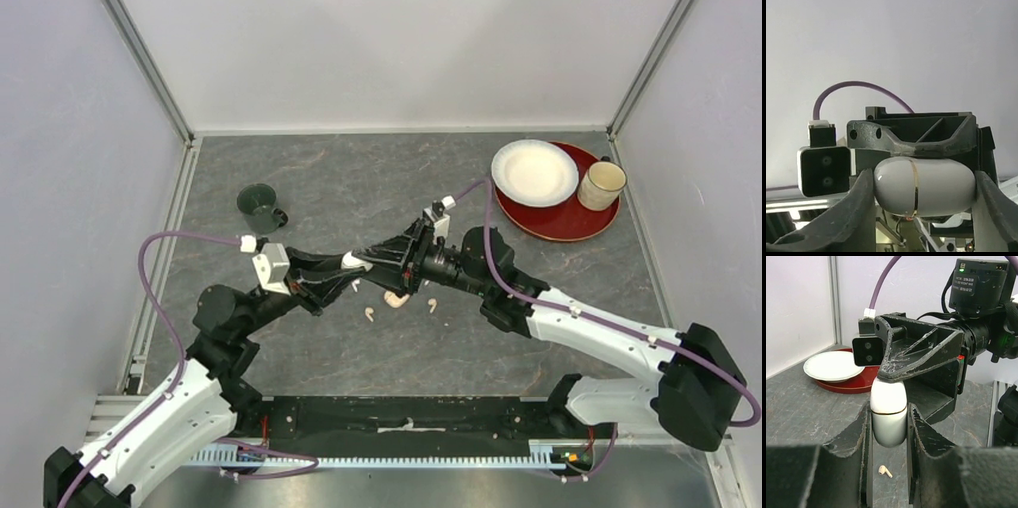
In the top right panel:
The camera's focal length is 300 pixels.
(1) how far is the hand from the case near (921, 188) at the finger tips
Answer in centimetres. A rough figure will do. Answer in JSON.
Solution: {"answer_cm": 2}
